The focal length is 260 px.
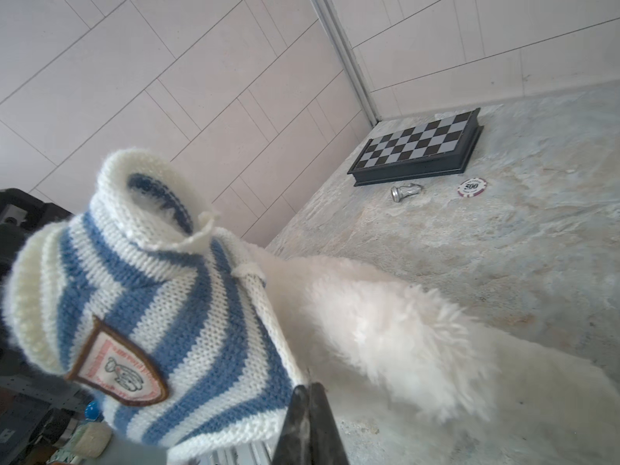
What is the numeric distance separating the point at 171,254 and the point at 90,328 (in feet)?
0.122

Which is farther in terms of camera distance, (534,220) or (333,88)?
(333,88)

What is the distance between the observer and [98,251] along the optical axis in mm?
90

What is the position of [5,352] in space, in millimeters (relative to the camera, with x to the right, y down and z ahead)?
(-190, 69, 152)

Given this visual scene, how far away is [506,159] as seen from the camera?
0.441 metres

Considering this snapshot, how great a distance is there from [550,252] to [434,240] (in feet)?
0.442

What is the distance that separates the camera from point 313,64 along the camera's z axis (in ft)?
2.485

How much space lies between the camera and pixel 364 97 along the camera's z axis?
2.724ft

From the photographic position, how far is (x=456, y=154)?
0.462 metres

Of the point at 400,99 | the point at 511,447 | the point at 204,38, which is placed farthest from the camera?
the point at 400,99

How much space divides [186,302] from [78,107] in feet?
2.221

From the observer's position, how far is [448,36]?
1.885 ft

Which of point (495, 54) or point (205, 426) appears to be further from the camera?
point (495, 54)

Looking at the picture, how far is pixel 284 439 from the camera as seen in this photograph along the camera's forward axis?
64 millimetres

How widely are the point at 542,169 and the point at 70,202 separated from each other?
34.54 inches

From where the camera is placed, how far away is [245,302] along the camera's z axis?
109 millimetres

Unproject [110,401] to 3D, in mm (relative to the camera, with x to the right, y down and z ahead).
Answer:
(-83, 65, 101)

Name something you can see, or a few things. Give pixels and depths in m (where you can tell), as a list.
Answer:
- badge (117, 368): 0.093 m
- teddy bear (388, 322)
